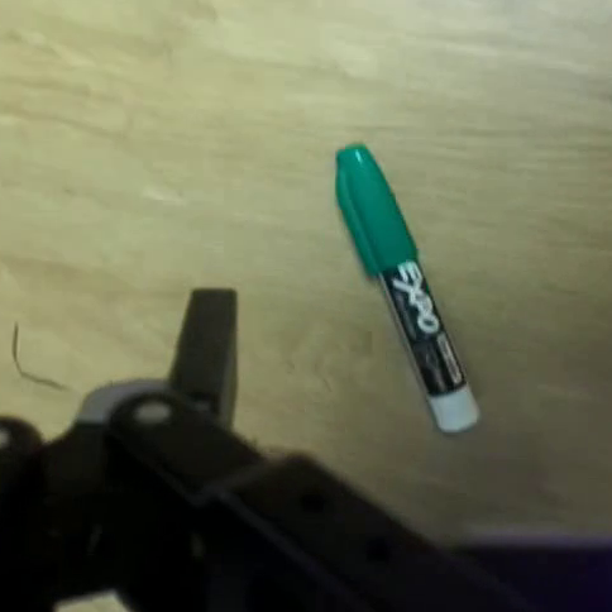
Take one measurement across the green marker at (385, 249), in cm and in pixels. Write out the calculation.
Actual size ≈ 12.9 cm
Endpoints: (344, 147), (460, 431)
Size in the image = √((460 - 344)² + (431 - 147)²) = 307 px
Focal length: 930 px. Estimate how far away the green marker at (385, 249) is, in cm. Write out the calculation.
Distance = focal length · actual size / size in the image = 930 · 12.9 / 307 = 39.1 cm
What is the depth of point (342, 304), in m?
0.398
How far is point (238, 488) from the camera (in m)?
0.094
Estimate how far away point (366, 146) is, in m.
0.374
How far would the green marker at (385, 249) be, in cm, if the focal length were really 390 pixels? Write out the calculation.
Distance = focal length · actual size / size in the image = 390 · 12.9 / 307 = 16.4 cm
